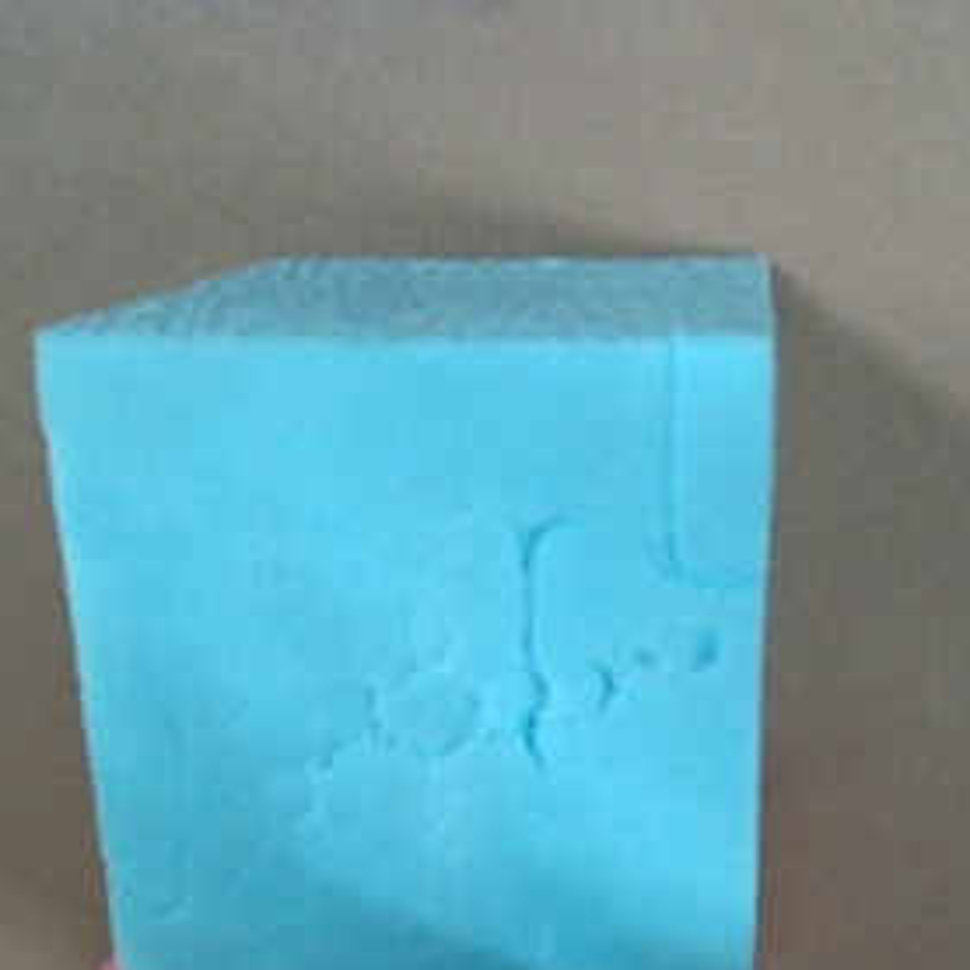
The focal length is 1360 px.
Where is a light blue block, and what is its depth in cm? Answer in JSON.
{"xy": [411, 527], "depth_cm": 10.7}
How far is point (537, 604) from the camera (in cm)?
10.7
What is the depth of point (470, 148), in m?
0.15
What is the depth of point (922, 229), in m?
0.15
